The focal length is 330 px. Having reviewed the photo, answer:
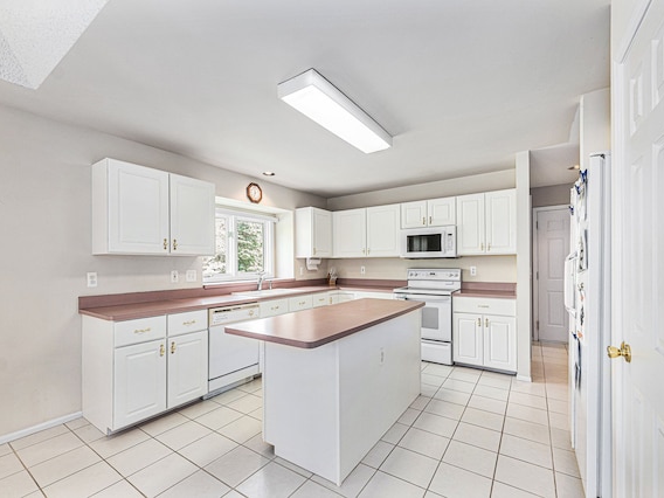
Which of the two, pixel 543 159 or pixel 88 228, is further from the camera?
pixel 543 159

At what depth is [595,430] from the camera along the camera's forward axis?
1508 millimetres

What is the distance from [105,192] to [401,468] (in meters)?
2.94

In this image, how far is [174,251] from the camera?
120 inches

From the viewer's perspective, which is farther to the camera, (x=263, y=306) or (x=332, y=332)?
(x=263, y=306)

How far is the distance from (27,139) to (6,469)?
223 cm

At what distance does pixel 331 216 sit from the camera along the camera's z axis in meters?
5.27

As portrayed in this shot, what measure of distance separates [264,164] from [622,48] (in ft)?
10.3

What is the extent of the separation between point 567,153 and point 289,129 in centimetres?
288

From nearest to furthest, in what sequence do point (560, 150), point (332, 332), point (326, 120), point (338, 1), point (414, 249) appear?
point (338, 1) < point (332, 332) < point (326, 120) < point (560, 150) < point (414, 249)

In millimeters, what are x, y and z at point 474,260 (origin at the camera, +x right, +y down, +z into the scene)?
(1860, 145, 4266)

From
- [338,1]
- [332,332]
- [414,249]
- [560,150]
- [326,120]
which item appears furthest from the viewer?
[414,249]

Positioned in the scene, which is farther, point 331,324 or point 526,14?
point 331,324

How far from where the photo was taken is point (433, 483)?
184 cm

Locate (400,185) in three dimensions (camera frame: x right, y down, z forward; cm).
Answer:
(102, -96, 488)

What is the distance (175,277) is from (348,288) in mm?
2533

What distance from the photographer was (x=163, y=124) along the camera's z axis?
2.66 metres

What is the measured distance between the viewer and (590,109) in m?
2.22

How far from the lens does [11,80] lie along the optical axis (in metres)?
2.02

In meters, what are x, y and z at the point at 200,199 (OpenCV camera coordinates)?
(-1.33, -0.50, 3.30)

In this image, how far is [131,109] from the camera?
2.40 metres

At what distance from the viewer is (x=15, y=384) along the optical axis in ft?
7.67

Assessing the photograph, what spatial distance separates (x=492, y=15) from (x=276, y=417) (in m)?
2.53
